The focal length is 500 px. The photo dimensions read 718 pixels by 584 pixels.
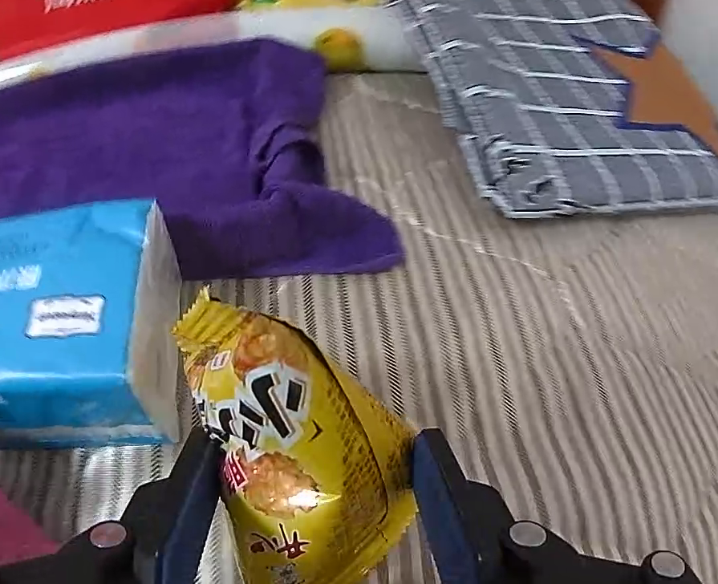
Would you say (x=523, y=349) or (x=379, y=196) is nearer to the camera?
(x=523, y=349)

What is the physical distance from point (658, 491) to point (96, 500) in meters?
0.226

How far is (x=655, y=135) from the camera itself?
0.300m

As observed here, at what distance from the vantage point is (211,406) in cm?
10.3

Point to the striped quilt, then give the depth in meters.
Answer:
[606, 400], 0.198 meters

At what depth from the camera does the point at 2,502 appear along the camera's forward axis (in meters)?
0.121

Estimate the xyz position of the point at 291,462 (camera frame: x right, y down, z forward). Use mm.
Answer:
(-13, 34, 94)

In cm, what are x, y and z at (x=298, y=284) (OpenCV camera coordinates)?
(-2.8, -0.4, 22.8)

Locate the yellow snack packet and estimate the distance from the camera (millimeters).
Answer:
(297, 464), 94 millimeters

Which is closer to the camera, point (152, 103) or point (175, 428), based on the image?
point (175, 428)

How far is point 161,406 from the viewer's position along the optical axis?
0.156m

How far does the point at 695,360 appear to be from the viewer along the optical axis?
216mm

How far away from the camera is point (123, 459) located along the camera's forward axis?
0.165 metres

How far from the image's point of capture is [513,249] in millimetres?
256

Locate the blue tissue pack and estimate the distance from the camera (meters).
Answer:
(4,336), 0.129 meters

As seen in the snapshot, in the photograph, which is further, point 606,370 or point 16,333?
point 606,370

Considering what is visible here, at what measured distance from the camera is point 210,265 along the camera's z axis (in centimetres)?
21.9

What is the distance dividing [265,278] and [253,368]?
13.2 cm

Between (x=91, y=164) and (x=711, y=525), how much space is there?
0.395 metres

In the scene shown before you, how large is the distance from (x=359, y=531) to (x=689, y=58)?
0.596 m
